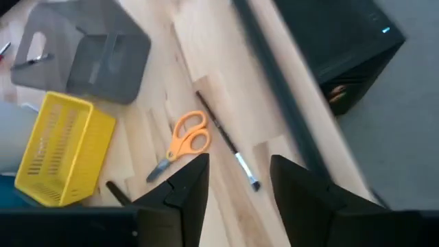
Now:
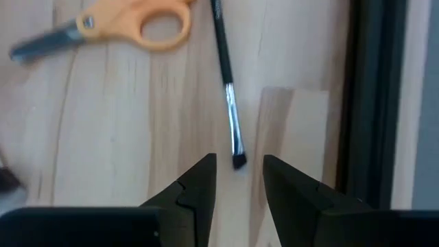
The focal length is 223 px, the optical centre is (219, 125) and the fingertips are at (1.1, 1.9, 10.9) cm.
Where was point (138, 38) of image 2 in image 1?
[191, 150]
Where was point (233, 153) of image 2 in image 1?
[251, 183]
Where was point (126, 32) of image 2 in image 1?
[186, 151]
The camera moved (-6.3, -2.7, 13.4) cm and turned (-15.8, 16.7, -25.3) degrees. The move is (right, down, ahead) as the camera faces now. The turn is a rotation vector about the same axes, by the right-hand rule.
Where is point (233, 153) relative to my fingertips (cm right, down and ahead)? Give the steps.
In image 1: (251, 183)
Lens distortion: small
Corrected for the turn = (251, 183) rotated by (15.8, -16.7, 25.3) degrees = (173, 116)
Parallax in x = 173 − 233 = -60 px
Pixels from centre = 173 − 219 = -46 px
Depth = (focal length × move right − pixels from centre × move ahead) ÷ parallax = (223 × (-6.3) − (-46) × 13.4) ÷ (-60) = (-1404.9 − (-616.4)) ÷ (-60) = -788.5 ÷ (-60) = 13.1 cm
Right of the camera = (x − centre x) × depth ÷ focal length = (233 − 219) × 13.1 ÷ 223 = 0.8 cm
Down from the camera = (y − centre y) × depth ÷ focal length = (153 − 125) × 13.1 ÷ 223 = 1.6 cm
Offset = (right, down, depth) − fingertips = (0.8, 1.6, 13.1) − (1.1, 1.9, 10.9) = (-0.3, -0.3, 2.2) cm
Between the fingers? no
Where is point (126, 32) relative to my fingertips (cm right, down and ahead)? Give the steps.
In image 1: (186, 151)
Lens distortion: small
Corrected for the turn = (186, 151) rotated by (15.8, -16.7, 25.3) degrees = (120, 56)
Parallax in y = 56 − 32 = 24 px
Pixels from centre = 56 − 125 = -69 px
Depth = (focal length × move down − pixels from centre × move ahead) ÷ parallax = (223 × (-2.7) − (-69) × 13.4) ÷ 24 = (-602.1 − (-924.6)) ÷ 24 = 322.5 ÷ 24 = 13.4 cm
Right of the camera = (x − centre x) × depth ÷ focal length = (126 − 219) × 13.4 ÷ 223 = -5.6 cm
Down from the camera = (y − centre y) × depth ÷ focal length = (32 − 125) × 13.4 ÷ 223 = -5.6 cm
Offset = (right, down, depth) − fingertips = (-5.6, -5.6, 13.4) − (1.1, 1.9, 10.9) = (-6.7, -7.5, 2.5) cm
Between the fingers? no
